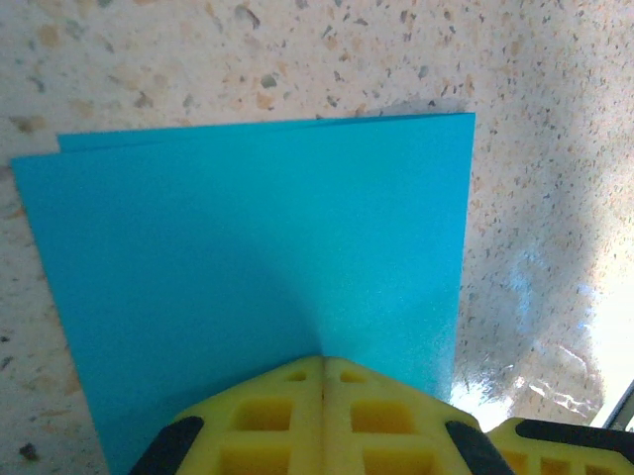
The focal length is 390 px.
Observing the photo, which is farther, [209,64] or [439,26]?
[439,26]

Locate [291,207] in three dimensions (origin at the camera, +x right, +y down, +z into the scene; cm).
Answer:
(-0.5, -0.6, 7.6)

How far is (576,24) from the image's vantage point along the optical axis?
5.14 inches

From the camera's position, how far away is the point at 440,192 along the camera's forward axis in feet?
0.335

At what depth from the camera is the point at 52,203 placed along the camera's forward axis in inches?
2.06

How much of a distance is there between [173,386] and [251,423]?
0.053ft

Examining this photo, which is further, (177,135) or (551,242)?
(551,242)

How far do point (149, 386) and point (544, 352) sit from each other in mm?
192

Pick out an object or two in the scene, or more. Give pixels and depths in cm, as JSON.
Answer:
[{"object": "speckled table", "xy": [535, 198], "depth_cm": 14.4}]

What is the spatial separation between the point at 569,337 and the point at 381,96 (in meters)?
0.197

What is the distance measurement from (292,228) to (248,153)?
1.7 cm

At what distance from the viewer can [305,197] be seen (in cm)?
7.7

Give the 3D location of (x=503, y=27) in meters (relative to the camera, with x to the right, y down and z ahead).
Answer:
(0.052, -0.059, 0.107)

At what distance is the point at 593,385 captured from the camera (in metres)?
0.271

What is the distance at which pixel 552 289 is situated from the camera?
0.581 feet

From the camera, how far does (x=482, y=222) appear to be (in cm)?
12.5

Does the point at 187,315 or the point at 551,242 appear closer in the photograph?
the point at 187,315

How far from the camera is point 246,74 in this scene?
2.58 inches
